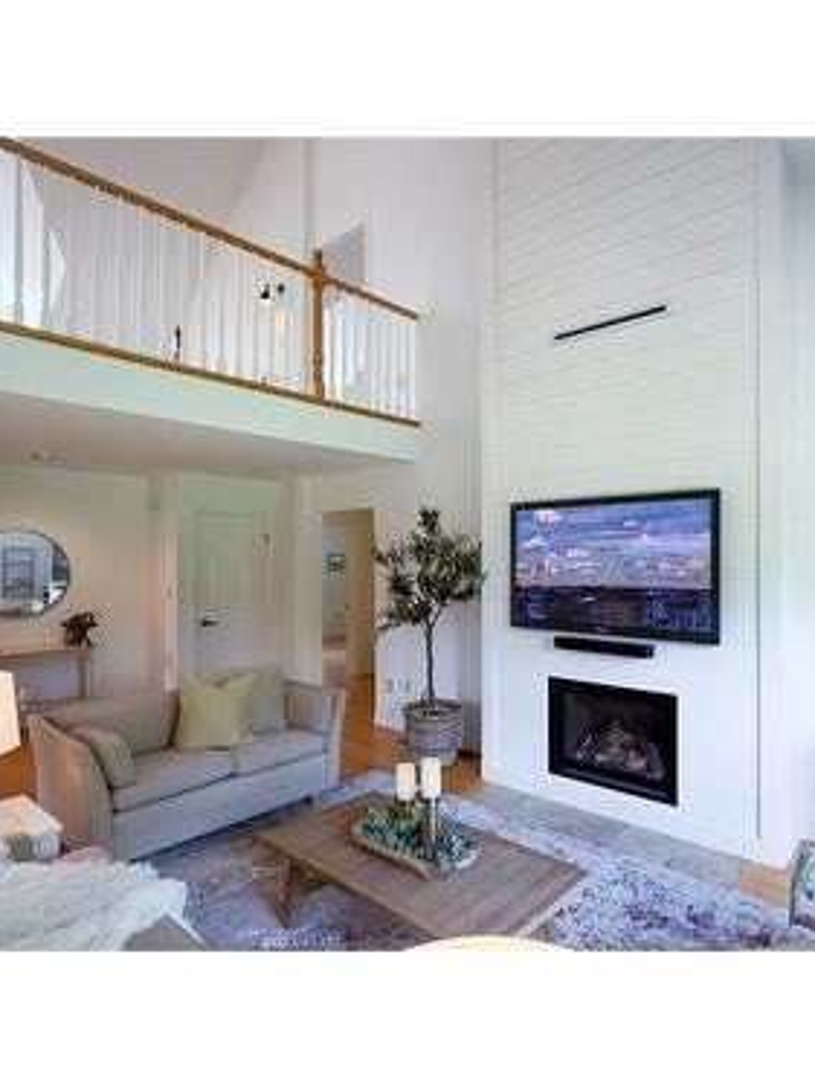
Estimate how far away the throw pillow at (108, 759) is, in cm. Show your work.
Edge pixels: (80, 724), (125, 788)
Actual size ≈ 33.6 cm
Apparent size = √((125 − 80)² + (788 − 724)²) = 78 px
Focal length ≈ 570 px
Depth = focal length × actual size ÷ apparent size = 570 × 33.6 ÷ 78 = 245.5 cm
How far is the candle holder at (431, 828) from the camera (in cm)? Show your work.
Edge pixels: (432, 799), (428, 857)
Actual size ≈ 19.7 cm
Apparent size = √((432 − 428)² + (857 − 799)²) = 58 px
Depth = focal length × actual size ÷ apparent size = 570 × 19.7 ÷ 58 = 193.6 cm
